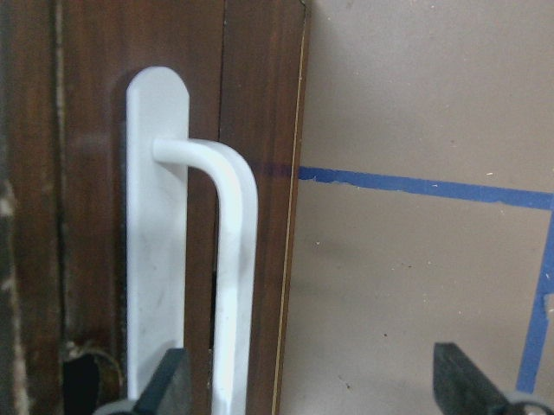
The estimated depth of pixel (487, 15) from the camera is 23 cm.
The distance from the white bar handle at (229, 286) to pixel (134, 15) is 8 cm.
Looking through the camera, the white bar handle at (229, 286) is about 12 cm away.
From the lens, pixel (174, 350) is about 14 cm away.
